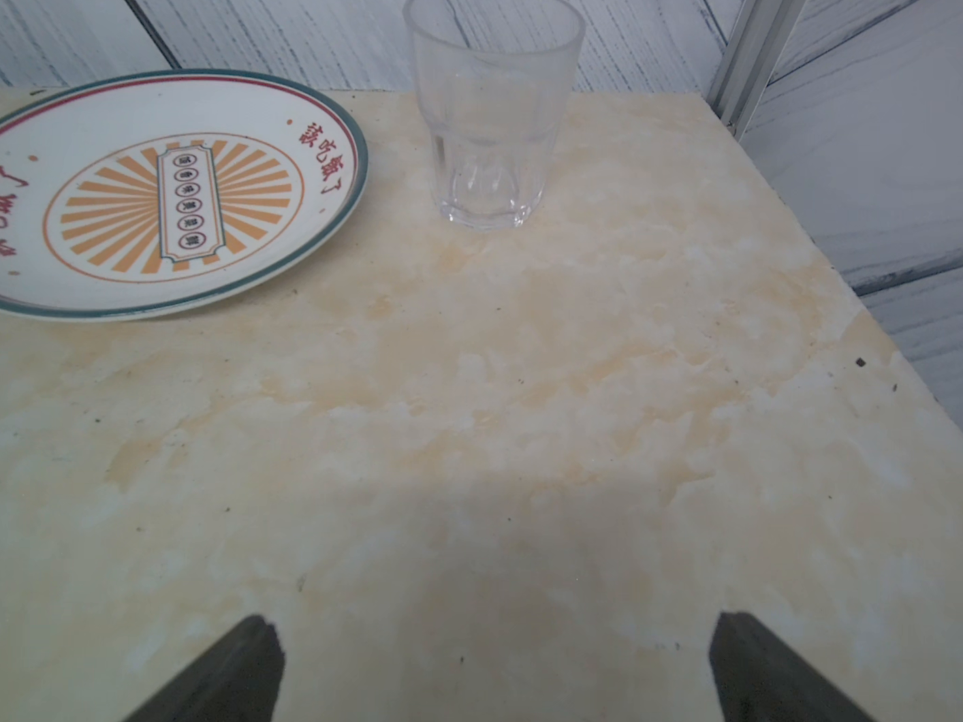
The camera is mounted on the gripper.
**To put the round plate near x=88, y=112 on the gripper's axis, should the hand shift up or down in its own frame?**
up

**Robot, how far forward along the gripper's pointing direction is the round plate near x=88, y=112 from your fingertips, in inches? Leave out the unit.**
8.4

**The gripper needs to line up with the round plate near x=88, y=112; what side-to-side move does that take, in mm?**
226 to the left

